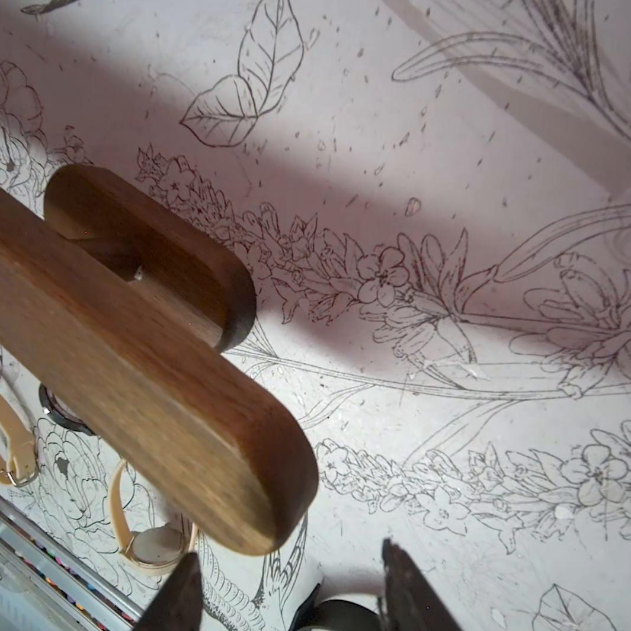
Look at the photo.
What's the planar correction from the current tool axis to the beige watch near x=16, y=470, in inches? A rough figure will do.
8 in to the left and 5 in down

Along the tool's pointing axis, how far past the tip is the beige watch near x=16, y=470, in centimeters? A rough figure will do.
~16 cm

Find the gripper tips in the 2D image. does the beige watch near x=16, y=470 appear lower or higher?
higher

